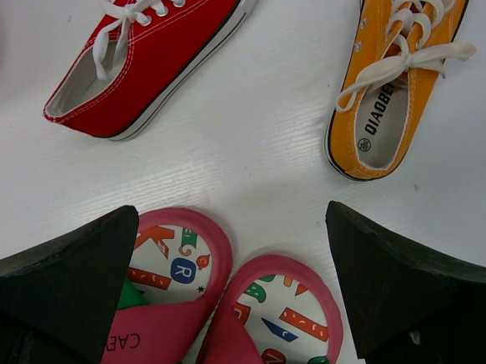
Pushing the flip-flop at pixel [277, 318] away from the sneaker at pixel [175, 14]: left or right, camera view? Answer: Right.
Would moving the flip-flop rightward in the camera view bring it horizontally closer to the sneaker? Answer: No.
